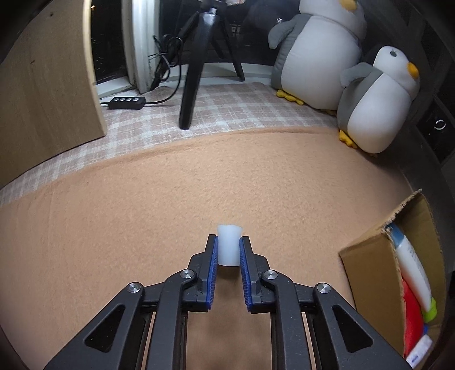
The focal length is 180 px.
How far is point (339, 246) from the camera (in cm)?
15.1
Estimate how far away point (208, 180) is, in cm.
16.9
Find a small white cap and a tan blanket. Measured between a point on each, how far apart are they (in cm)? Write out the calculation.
Small white cap: pixel (228, 244), depth ≈ 11.6 cm
Tan blanket: pixel (142, 205), depth ≈ 14.7 cm
Gap in the image plane ≈ 8.3 cm
Depth gap = 14.7 − 11.6 = 3.1 cm
Total distance = √(gap in the image plane² + depth gap²) = √(8.3² + 3.1²) = 8.9 cm
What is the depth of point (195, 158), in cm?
18.1
